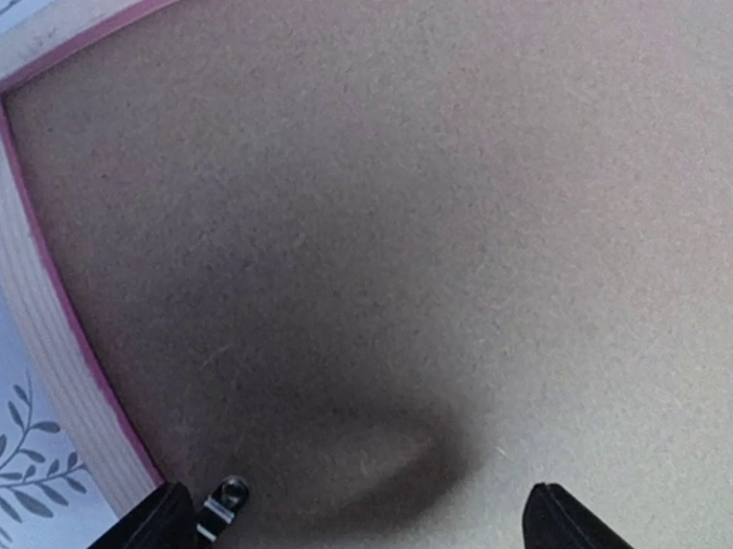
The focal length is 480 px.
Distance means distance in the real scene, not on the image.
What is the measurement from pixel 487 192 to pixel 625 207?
0.04 meters

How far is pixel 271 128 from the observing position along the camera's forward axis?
0.11 metres

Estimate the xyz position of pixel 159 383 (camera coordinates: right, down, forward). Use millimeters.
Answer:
(-50, 26, 107)

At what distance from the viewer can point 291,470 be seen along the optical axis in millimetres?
111

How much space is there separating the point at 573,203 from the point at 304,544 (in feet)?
0.37

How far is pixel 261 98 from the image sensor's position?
4.48 inches

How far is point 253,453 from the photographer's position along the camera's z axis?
110 mm

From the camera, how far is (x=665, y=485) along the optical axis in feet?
0.41

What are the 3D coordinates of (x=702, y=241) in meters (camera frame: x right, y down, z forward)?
(0.107, -0.010, 0.128)

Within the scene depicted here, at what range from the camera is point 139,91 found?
4.25 inches

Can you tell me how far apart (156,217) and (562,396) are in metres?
0.11

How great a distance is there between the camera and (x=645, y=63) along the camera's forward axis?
4.97 inches

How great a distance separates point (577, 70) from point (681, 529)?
15.4 cm

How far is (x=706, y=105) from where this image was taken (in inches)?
5.11

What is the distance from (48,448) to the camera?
0.11 metres

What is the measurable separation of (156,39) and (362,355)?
0.10 meters

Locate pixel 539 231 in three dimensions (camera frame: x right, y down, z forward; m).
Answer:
(0.045, -0.011, 0.121)

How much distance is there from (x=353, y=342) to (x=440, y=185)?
44 millimetres
